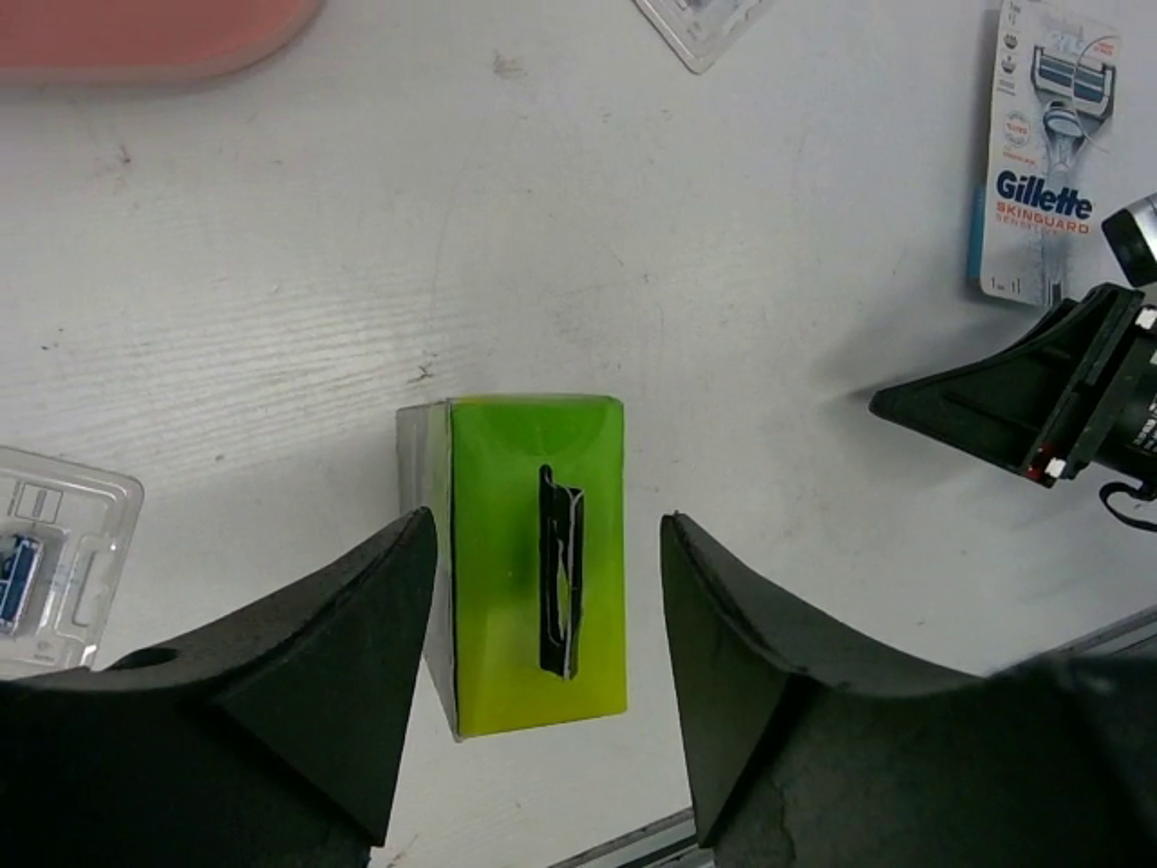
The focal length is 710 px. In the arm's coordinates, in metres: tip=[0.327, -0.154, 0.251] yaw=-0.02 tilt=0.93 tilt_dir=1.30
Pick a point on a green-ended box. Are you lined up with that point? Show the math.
Green-ended box: pixel (516, 474)
Where the gripper would land, going straight down: (507, 505)
Gap right in the image ~ 0.002 m
Gap up in the image ~ 0.008 m
Image right, in the arm's axes = (cos(yaw), sin(yaw)) = (cos(-0.02), sin(-0.02)) = (1.000, -0.020)
Image up, in the arm's axes = (-sin(yaw), cos(yaw)) = (0.020, 1.000)
Move = gap right * image right + gap up * image up = 0.002 * (1.000, -0.020) + 0.008 * (0.020, 1.000) = (0.002, 0.008) m
Target = tip + move = (0.327, -0.154) + (0.002, 0.008) = (0.329, -0.146) m
Length of the move = sqrt(0.002**2 + 0.008**2) = 0.008 m
Lined up (within 0.02 m)? 0.008 < 0.02, so yes
